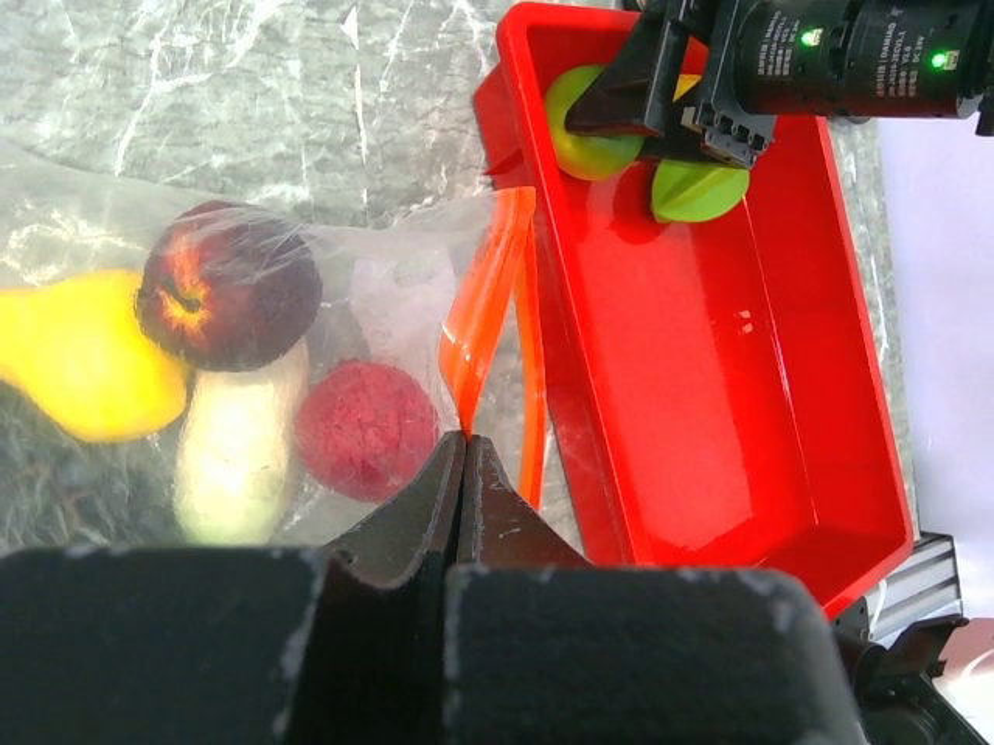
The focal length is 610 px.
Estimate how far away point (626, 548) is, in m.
0.35
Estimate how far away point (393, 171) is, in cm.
37.5
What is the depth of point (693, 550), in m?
0.48
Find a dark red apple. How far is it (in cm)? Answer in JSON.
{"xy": [229, 295], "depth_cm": 25.9}
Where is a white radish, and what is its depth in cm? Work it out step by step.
Pixel: (236, 438)
Edge pixels: (183, 430), (293, 448)
Apparent span = √((293 − 183)² + (448 − 430)²) = 111 px
Real span ≈ 4.7 cm
Depth = focal length × real span ÷ apparent span = 610 × 4.7 ÷ 111 = 25.8 cm
